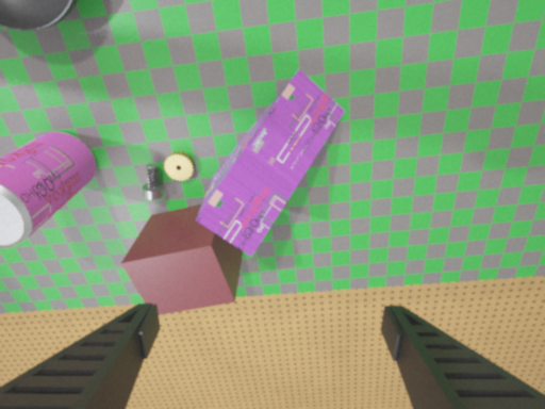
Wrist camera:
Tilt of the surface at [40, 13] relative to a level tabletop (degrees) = 39
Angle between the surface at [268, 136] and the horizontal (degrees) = 34
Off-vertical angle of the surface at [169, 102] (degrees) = 90
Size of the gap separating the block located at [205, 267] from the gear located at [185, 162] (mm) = 39
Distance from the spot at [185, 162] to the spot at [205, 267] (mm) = 117
